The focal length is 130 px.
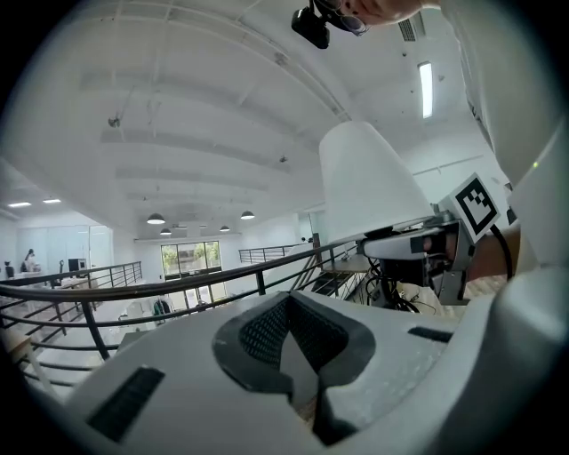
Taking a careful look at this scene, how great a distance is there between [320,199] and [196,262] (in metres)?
8.487

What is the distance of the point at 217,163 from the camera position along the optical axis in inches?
154.33

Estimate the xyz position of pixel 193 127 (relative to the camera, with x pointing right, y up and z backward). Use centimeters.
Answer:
(-211.8, 225.3, -230.7)

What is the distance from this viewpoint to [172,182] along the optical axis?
157.63 inches

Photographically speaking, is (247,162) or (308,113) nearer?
(308,113)

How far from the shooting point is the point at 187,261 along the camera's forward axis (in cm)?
736.6

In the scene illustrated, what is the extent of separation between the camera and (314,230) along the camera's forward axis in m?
6.796

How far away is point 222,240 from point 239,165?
19.564ft

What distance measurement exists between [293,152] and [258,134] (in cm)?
136.1

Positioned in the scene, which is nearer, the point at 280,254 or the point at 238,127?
the point at 238,127

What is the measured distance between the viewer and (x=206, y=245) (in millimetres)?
8303

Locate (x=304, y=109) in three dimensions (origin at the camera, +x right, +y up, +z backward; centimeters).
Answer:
(40.3, 251.8, -236.8)

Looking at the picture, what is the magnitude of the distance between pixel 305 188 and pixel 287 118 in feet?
8.495

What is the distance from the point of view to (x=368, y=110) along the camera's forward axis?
2.149 metres

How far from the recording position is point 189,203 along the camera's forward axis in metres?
5.854

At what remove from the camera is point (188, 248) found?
24.571ft

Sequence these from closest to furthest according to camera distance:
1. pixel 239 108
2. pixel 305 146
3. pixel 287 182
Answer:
pixel 239 108
pixel 305 146
pixel 287 182

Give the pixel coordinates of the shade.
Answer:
(369, 182)
